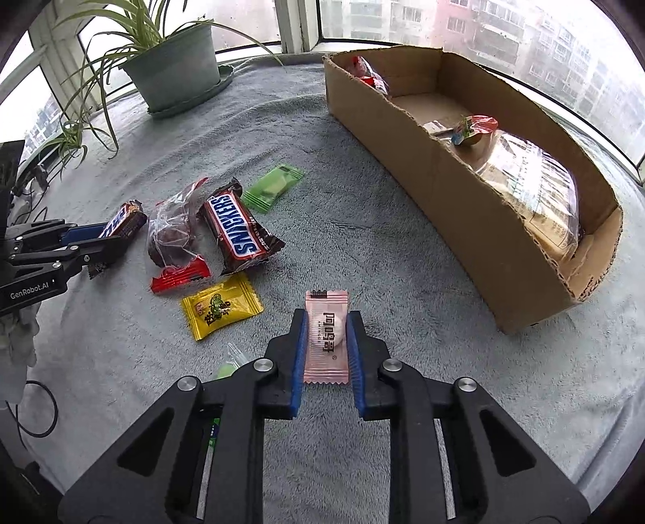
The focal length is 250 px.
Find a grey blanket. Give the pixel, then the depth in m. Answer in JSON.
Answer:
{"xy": [383, 250], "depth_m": 0.146}

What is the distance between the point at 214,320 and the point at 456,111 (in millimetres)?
298

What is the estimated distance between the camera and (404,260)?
143 mm

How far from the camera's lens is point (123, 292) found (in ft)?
0.471

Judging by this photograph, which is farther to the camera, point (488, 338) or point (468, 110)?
point (468, 110)

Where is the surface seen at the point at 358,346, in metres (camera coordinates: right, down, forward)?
(0.014, 0.036, 0.093)

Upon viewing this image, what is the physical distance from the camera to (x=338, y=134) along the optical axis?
20.0cm

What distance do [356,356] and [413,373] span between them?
0.024 metres

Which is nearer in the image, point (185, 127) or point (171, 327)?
point (171, 327)

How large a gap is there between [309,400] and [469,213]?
124 mm

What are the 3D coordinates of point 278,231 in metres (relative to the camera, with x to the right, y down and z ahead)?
(-0.029, -0.015, 0.157)

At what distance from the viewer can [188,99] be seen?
0.254 metres

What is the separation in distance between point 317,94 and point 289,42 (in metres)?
0.174

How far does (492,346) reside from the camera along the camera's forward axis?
0.114m

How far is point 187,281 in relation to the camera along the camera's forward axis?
0.443 ft

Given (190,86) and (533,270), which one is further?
(190,86)

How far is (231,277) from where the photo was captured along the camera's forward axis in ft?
0.458

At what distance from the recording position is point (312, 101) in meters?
0.222
